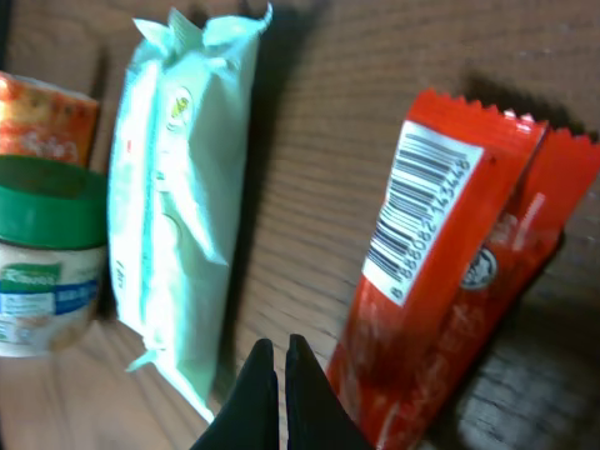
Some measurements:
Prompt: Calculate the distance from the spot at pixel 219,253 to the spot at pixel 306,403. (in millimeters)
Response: About 69 mm, straight-line.

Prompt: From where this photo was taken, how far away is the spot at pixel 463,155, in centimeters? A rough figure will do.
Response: Looks like 7 cm.

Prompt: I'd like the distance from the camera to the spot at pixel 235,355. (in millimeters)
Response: That's 136 mm.

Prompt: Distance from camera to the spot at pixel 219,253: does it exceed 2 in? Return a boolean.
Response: true

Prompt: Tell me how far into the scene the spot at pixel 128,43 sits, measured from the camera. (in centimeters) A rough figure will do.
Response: I'd say 22 cm.

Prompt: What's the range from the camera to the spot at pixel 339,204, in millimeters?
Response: It's 109 mm away.

